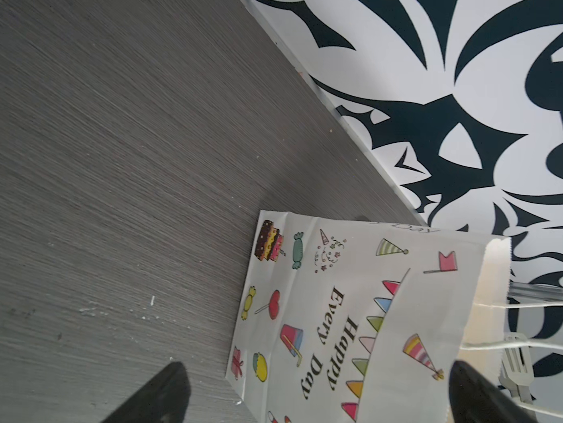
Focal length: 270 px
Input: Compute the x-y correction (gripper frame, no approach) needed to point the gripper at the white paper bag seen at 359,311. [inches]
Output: Move 1.6 inches to the right and 2.9 inches down.
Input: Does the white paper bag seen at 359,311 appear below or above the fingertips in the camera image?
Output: In the camera image, the white paper bag seen at 359,311 is above the fingertips.
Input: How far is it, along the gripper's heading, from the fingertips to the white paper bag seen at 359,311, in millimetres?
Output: Approximately 109 millimetres.
